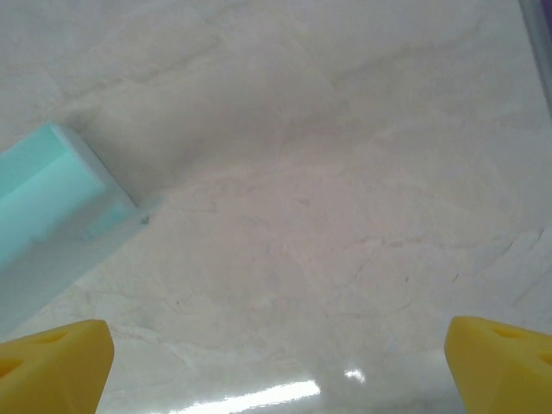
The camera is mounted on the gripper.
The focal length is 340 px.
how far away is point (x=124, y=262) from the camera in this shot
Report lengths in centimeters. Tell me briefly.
The estimated depth of point (x=124, y=262) from the camera is 29.7 cm.

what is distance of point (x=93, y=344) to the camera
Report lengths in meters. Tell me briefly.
Relative to the camera, point (x=93, y=344) sits at a depth of 0.085 m.

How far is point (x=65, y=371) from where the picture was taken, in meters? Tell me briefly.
Point (x=65, y=371) lies at roughly 0.075 m from the camera.

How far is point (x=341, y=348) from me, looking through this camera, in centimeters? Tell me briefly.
The distance between the lens and point (x=341, y=348) is 29.6 cm.

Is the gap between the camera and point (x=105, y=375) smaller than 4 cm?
no

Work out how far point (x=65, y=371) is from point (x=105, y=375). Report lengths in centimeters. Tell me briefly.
Going straight from point (x=65, y=371) to point (x=105, y=375) covers 1.9 cm.

